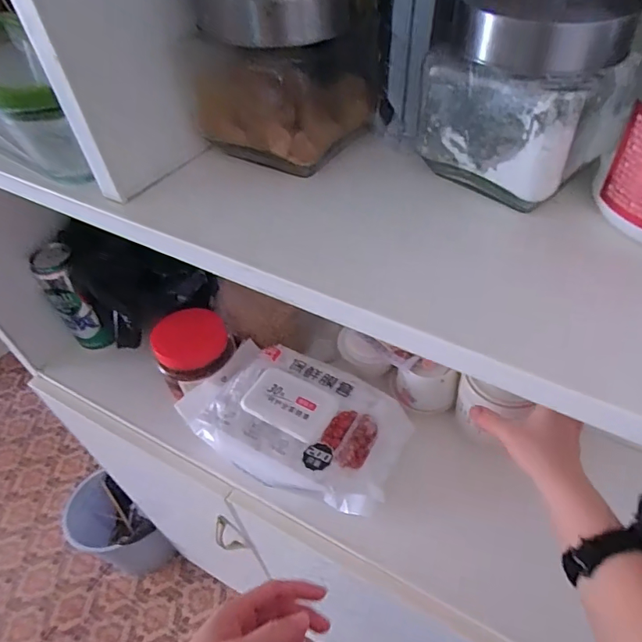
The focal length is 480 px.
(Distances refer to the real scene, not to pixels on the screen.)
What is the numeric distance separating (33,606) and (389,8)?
65.05 inches

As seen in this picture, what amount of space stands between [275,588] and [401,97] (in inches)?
15.48

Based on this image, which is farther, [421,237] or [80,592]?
[80,592]

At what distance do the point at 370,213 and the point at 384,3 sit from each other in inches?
5.07

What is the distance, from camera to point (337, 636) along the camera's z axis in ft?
3.292

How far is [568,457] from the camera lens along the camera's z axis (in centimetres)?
41.0

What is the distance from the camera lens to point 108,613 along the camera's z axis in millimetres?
1325

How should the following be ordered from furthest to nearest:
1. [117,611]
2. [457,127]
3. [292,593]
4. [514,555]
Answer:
[117,611], [514,555], [292,593], [457,127]

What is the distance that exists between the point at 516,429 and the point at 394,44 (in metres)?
0.349

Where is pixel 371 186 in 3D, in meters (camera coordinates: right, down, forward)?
(0.039, -0.098, 0.363)

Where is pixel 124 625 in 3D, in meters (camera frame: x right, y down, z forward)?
(-0.539, 0.847, 1.305)

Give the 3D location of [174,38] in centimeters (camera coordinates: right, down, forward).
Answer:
(-8.8, -17.2, 32.4)

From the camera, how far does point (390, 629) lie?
98.4 cm

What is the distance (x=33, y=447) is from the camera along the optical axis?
1732mm

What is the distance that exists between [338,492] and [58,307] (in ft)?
1.603

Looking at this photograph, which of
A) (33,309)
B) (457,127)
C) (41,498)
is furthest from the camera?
(41,498)

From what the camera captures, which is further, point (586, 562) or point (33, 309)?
point (33, 309)

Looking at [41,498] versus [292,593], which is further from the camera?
[41,498]

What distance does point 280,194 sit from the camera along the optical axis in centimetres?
37.0

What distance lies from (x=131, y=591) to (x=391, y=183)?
1.445 m

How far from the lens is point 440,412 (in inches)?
25.00

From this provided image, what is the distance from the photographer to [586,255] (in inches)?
11.36

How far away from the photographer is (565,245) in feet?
0.970
